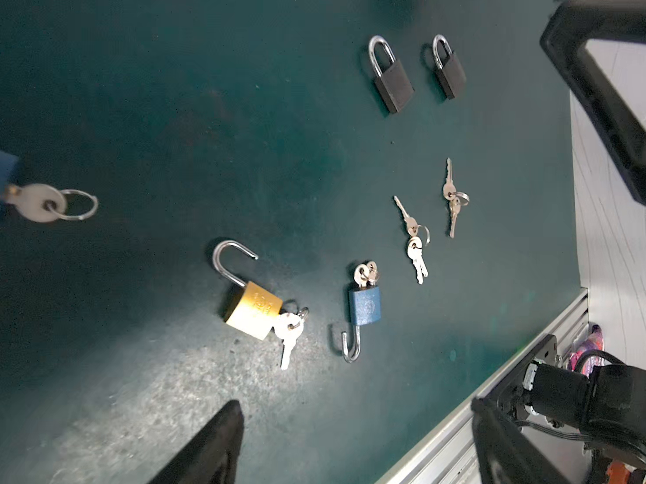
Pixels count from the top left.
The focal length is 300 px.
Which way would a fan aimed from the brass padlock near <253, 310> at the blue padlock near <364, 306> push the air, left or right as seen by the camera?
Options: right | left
right

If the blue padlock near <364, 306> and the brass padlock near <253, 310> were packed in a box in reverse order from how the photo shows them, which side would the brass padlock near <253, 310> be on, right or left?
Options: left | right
right

